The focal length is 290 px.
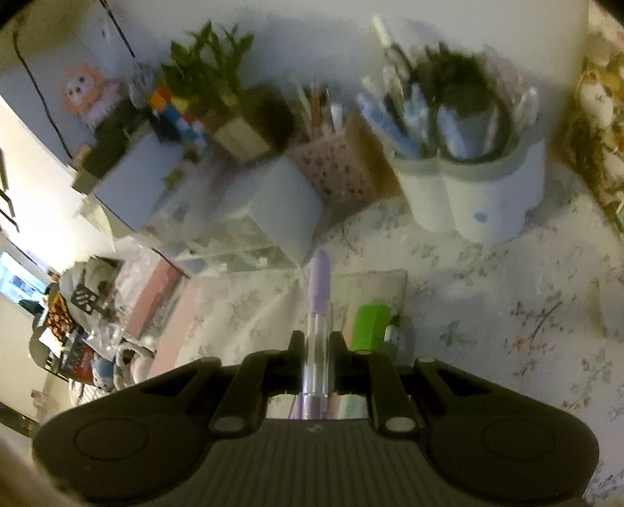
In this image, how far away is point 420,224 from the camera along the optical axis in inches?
10.58

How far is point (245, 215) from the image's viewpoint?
0.883 ft

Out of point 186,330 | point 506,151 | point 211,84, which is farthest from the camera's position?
point 186,330

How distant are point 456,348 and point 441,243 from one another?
103 mm

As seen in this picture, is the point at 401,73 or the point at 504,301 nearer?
the point at 401,73

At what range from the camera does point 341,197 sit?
352 millimetres

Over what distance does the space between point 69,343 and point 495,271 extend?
1.76 meters

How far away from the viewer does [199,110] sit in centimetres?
28.4

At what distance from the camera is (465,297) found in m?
0.21

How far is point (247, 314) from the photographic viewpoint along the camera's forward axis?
330mm

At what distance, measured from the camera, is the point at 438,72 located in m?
0.15

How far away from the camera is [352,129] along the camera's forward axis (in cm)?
28.5

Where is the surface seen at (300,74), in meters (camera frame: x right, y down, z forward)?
(-0.015, -0.222, 0.275)

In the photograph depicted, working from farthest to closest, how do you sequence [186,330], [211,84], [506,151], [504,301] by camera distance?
[186,330]
[211,84]
[504,301]
[506,151]

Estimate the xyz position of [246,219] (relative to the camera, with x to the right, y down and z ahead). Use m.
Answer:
(-0.066, -0.050, 0.275)

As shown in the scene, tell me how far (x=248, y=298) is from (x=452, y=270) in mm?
231

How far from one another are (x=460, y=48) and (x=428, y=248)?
0.697ft

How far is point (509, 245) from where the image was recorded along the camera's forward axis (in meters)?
0.21

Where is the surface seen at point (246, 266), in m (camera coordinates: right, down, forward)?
(-0.086, -0.006, 0.361)

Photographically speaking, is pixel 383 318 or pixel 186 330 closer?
pixel 383 318

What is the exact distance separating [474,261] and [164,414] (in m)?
0.25

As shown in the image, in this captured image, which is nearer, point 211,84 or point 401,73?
point 401,73

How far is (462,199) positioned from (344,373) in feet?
0.56
